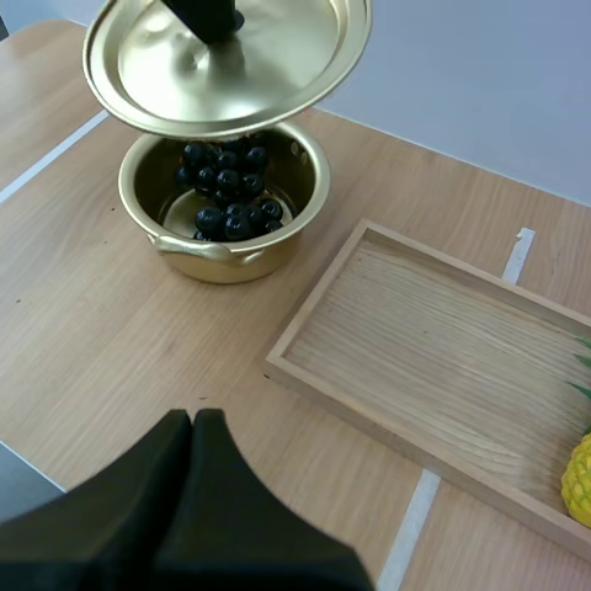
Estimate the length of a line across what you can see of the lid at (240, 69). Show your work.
Real span ≈ 15.5 cm
Edges: (85, 69), (351, 69)
Span in the image = 351 - 85 = 266 px
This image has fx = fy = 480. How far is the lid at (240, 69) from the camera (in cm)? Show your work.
Depth = focal length · real span / span in the image = 480 · 15.5 / 266 = 28.0 cm
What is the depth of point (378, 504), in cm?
30.5
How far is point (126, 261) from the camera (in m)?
0.416
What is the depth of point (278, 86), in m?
0.261
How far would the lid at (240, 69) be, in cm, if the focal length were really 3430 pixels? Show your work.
Depth = focal length · real span / span in the image = 3430 · 15.5 / 266 = 199.9 cm
